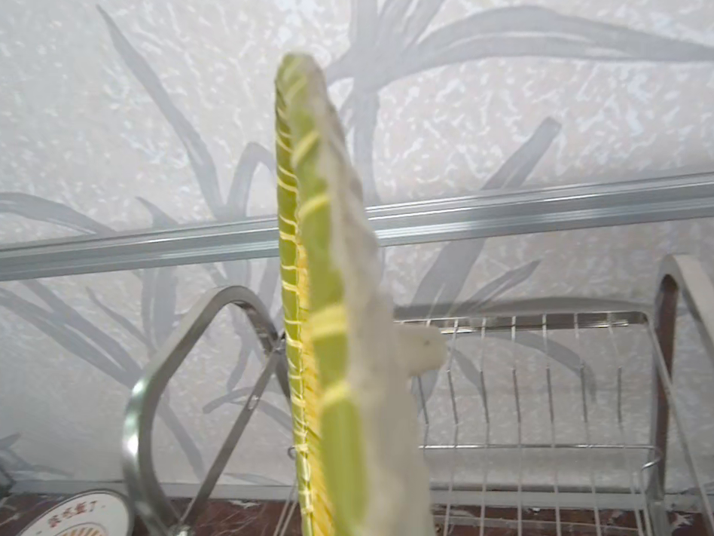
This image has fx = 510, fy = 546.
[request] i need the depth for pixel (x=172, y=276)
Give it in metres. Round it.
[reply] 0.62 m
[request] Work out how far the steel dish rack @ (x=572, y=442) is from the camera's viewpoint. Give it in metres. Round it.
[reply] 0.60 m
[request] how far away is pixel (x=130, y=287) from the camera in this shot
Give it in metres. Round it.
[reply] 0.65 m
